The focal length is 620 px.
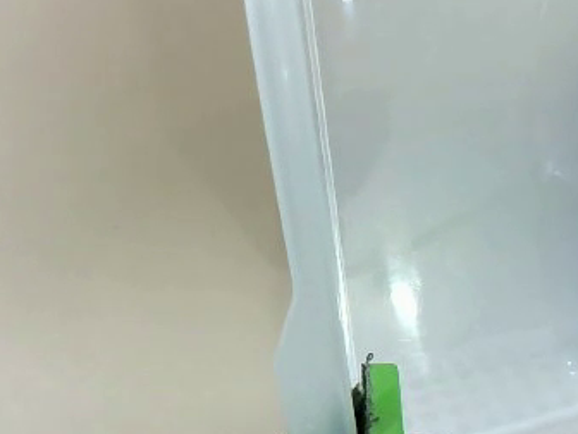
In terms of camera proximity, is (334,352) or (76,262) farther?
(76,262)

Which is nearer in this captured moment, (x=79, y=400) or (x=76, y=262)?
(x=76, y=262)

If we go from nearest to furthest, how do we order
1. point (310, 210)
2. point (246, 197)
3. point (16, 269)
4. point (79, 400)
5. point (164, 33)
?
point (310, 210) → point (164, 33) → point (246, 197) → point (16, 269) → point (79, 400)

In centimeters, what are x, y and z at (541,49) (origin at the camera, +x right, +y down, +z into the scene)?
(7.5, -5.1, 17.2)

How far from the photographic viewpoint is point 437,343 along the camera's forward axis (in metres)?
0.228

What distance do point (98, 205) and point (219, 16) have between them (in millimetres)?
96

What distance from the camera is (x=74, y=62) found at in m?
0.224

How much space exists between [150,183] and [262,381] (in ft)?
0.364

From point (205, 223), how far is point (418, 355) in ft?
0.325

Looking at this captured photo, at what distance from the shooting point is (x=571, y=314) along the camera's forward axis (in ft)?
0.733

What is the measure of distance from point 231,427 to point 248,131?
0.537ft

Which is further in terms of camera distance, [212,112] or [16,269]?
[16,269]

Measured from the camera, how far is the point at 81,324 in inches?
11.39

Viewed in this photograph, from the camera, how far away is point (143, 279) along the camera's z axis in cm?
27.0

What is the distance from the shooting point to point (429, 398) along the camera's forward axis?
9.46 inches

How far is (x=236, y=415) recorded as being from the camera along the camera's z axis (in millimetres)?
307

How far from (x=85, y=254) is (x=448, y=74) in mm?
175

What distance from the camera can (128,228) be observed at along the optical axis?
258 mm

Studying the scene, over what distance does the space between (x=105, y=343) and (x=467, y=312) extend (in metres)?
0.173

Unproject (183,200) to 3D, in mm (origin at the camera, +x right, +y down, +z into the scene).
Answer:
(-42, -7, 248)

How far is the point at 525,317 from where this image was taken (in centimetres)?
22.3

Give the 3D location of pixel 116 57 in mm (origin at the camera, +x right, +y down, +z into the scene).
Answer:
(-65, -58, 221)

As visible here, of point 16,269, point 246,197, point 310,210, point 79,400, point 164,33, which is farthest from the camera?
point 79,400
